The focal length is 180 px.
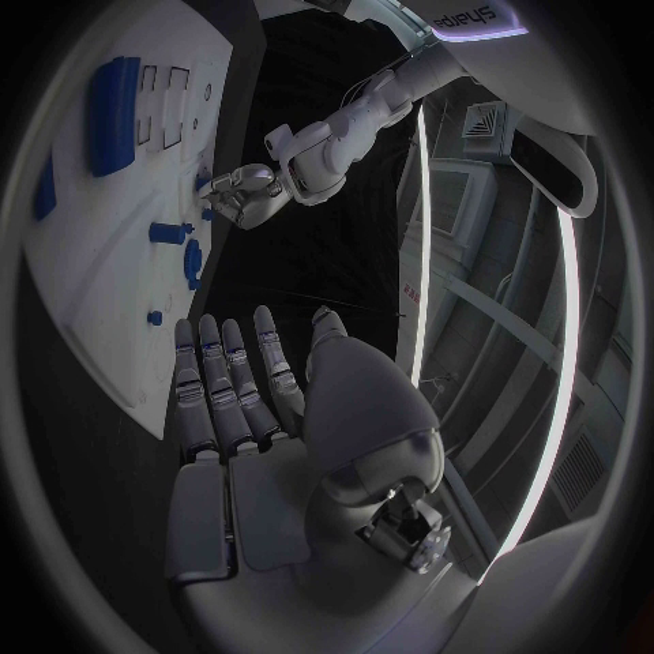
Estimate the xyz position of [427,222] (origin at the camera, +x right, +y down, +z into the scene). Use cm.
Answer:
(101.0, -79.7, 147.5)

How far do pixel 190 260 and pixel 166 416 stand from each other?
0.645ft

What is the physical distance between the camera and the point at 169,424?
216 mm

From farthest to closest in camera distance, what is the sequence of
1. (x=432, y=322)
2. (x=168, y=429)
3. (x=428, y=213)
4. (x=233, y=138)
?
(x=432, y=322), (x=428, y=213), (x=233, y=138), (x=168, y=429)

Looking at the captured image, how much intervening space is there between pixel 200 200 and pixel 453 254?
262.2cm

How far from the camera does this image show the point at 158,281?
0.501ft

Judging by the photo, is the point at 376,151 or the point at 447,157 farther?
the point at 447,157

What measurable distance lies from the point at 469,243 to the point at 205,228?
2.61 metres

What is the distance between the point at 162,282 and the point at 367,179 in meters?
1.22

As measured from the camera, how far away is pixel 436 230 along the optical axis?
2122 mm

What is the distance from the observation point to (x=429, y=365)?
2431mm

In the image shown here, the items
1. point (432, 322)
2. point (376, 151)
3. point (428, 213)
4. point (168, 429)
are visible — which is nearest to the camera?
point (168, 429)

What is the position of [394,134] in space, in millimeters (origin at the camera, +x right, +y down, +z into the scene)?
(539, -1137, 1002)

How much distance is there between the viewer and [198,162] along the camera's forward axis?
0.19 m

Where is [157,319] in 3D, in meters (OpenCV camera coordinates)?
(-0.171, -0.006, 0.147)

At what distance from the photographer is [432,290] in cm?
216.7

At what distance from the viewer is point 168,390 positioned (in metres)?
0.21

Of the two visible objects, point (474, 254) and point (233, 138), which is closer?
point (233, 138)

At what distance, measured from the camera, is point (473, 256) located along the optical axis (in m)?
1.84

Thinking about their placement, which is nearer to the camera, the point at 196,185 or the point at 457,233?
the point at 196,185

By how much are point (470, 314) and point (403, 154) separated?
1.81m

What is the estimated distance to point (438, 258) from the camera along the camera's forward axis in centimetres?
214.1

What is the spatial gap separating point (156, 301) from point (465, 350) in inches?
109.79
